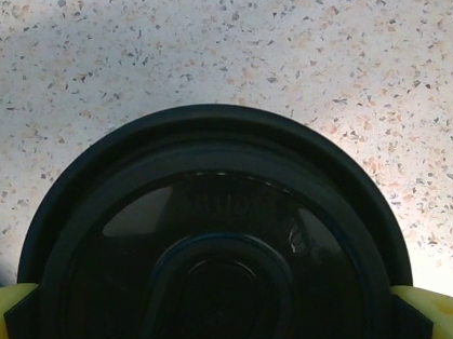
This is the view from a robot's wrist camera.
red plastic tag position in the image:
Not in this picture
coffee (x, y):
[214, 260]
